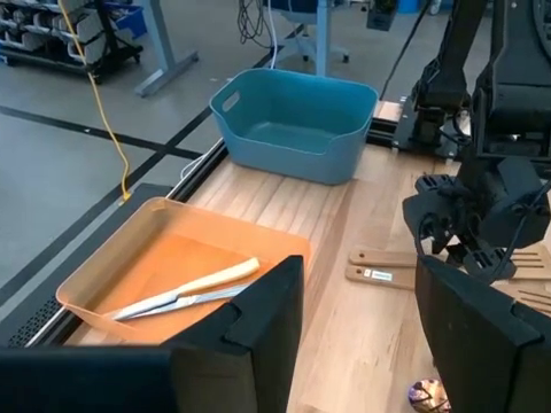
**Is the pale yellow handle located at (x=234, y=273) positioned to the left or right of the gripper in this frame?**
Left

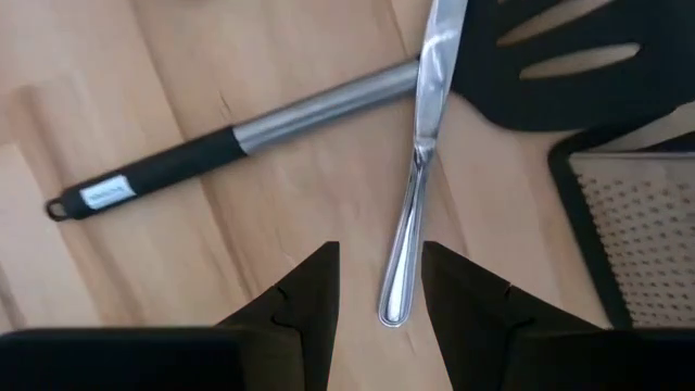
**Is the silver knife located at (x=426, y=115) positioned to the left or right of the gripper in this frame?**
Right

